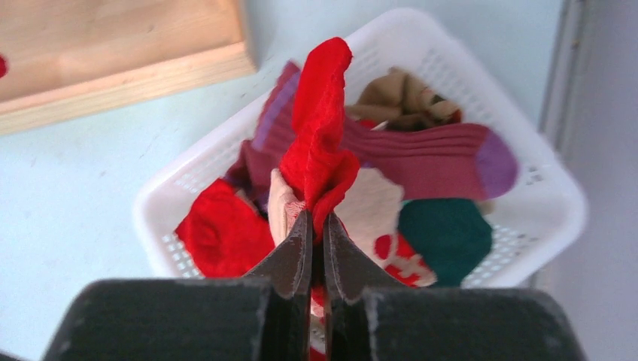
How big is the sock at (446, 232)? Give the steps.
Real size ≈ 7.5 cm
Opposite edges: (425, 199), (471, 270)
Apparent size = √((471 - 425)² + (270 - 199)²) = 85 px
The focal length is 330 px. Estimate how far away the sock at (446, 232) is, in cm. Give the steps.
Distance = focal length · real size / apparent size = 330 · 7.5 / 85 = 29.1 cm
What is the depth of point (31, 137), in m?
0.443
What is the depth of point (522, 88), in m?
0.394
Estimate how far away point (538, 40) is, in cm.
40.0
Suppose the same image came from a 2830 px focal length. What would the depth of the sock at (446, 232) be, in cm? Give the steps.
Distance = focal length · real size / apparent size = 2830 · 7.5 / 85 = 249.7 cm
